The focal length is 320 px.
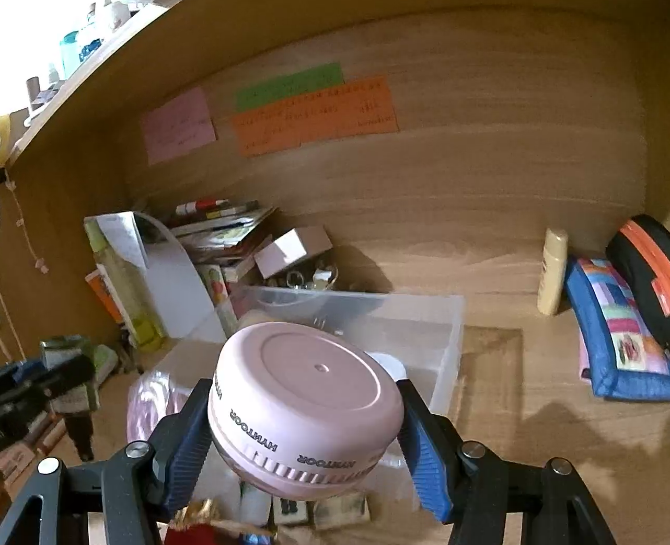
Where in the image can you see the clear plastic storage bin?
(432, 324)

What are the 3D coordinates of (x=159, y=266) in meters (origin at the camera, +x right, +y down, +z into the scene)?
(-0.226, -0.012, 0.376)

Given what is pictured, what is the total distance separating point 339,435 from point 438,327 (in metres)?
0.237

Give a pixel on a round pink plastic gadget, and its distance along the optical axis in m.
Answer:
(303,408), 0.075 m

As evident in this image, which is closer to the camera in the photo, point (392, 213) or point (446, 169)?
point (446, 169)

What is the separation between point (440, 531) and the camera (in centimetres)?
16.0

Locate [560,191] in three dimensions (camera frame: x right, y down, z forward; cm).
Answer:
(25.8, -9.8, 29.4)

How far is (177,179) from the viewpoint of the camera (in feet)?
1.473

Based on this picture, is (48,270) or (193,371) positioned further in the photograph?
(48,270)

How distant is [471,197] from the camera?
0.341 meters

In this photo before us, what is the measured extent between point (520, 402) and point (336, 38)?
1.344 ft

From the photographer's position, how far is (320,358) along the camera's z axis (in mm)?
101

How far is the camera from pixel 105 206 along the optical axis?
0.438 meters

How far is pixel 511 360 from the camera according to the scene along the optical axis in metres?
0.285

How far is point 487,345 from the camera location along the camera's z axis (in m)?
0.312

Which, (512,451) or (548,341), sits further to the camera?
(548,341)

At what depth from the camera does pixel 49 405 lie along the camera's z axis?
126 millimetres

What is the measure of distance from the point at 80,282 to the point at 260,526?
17.44 inches

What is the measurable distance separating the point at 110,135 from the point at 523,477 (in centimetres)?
65.1
